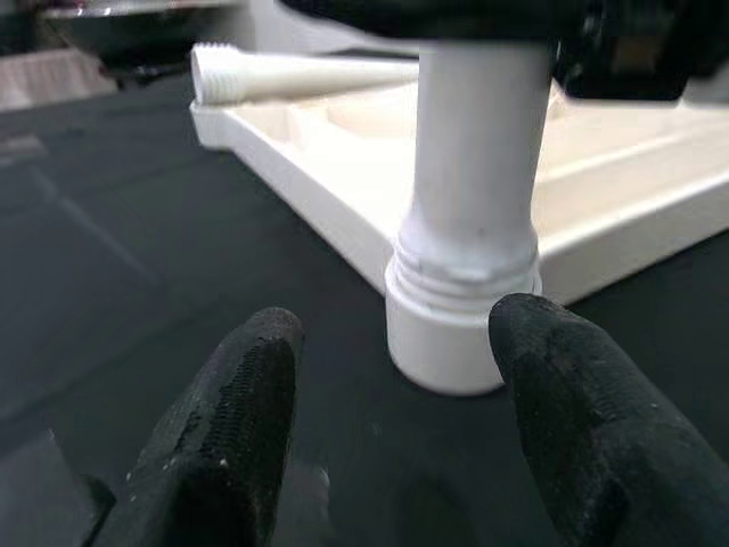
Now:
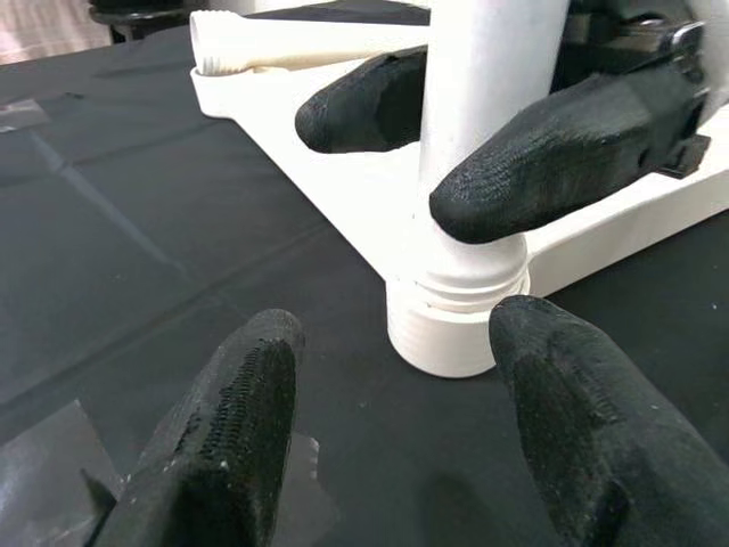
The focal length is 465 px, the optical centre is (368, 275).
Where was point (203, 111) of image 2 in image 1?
[201, 141]
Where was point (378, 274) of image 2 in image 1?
[380, 293]
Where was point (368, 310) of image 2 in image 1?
[371, 330]
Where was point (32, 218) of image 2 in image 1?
[22, 243]
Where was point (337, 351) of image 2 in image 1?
[339, 372]
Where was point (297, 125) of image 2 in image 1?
moved
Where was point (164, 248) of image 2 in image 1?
[158, 271]
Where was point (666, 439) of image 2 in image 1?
on the gripper
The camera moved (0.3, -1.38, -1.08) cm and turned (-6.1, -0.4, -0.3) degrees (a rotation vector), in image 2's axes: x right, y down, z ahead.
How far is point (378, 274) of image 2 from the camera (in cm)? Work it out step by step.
In image 1: (380, 293)
Lens distortion: small
With the camera's turn undone = (380, 293) rotated by (6.1, 0.4, 0.3) degrees = (383, 244)
Shift in y = 244 - 274 = -30 px
Pixels from centre = 244 - 275 = -31 px
Depth = (focal length * move down - pixels from centre * move ahead) / shift = (465 * (-1.38) - (-31) * (-1.08)) / (-30) = (-641.7 - 33.48) / (-30) = -675.18 / (-30) = 22.5 cm
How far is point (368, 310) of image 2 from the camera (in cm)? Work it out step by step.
In image 1: (371, 330)
Lens distortion: small
With the camera's turn undone = (371, 330) rotated by (6.1, 0.4, 0.3) degrees = (374, 280)
Shift in y = 280 - 310 = -30 px
Pixels from centre = 280 - 275 = 5 px
Depth = (focal length * move down - pixels from centre * move ahead) / shift = (465 * (-1.38) - 5 * (-1.08)) / (-30) = (-641.7 - (-5.4)) / (-30) = -636.3 / (-30) = 21.2 cm
